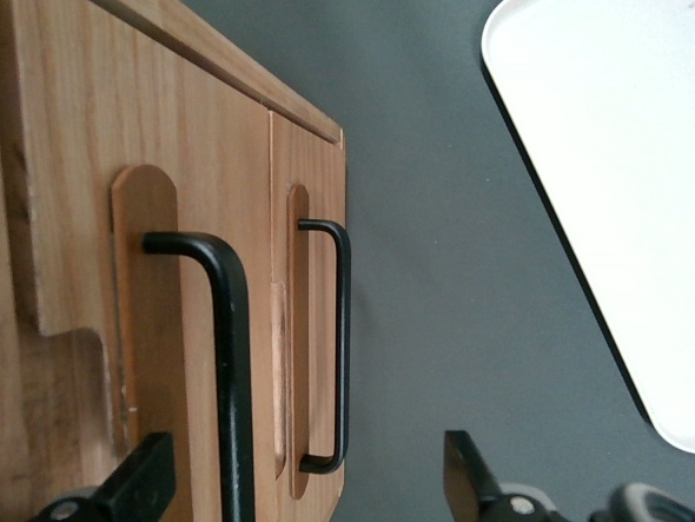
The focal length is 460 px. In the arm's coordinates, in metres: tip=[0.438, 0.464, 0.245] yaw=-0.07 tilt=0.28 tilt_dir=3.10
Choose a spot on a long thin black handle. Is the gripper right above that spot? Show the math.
Long thin black handle: pixel (212, 252)
Spot straight below the gripper: (406, 302)
Offset right in the picture ≈ -0.022 m
Offset up in the picture ≈ 0.065 m
Picture right, in the arm's axes = (cos(yaw), sin(yaw)) = (cos(-0.07), sin(-0.07)) = (0.998, -0.070)
Picture up, in the arm's axes = (-sin(yaw), cos(yaw)) = (0.070, 0.998)
Move = offset right · picture right + offset up · picture up = -0.022 · (0.998, -0.070) + 0.065 · (0.070, 0.998) = (-0.017, 0.066) m
New position = tip + move = (0.438, 0.464) + (-0.017, 0.066) = (0.421, 0.530) m
Length of the move = √((-0.017)² + 0.066²) = 0.068 m
Lined up (within 0.02 m)? 0.068 ≥ 0.02, so no
